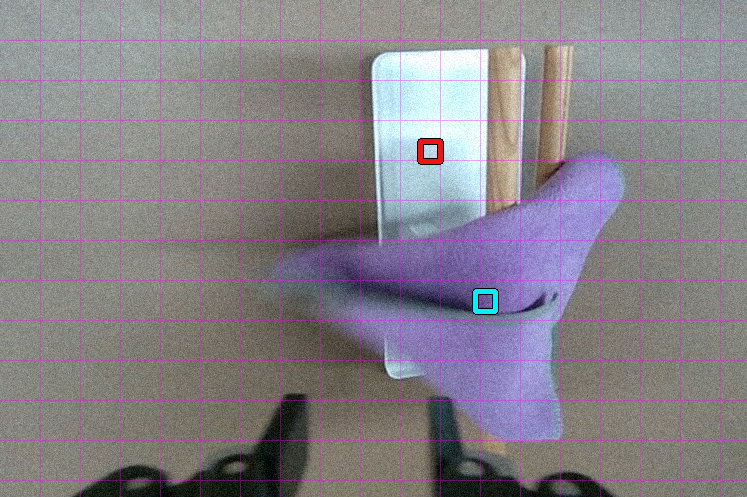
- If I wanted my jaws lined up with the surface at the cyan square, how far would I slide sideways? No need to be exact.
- Probably 51 mm to the right.
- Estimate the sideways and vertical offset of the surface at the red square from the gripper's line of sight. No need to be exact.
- The offset is 30 mm to the right and 108 mm up.
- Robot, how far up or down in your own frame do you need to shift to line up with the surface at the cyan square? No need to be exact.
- Go 26 mm up.
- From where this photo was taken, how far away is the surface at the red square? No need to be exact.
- Estimated at 369 mm.
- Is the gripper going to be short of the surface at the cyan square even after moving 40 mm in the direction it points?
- Yes.
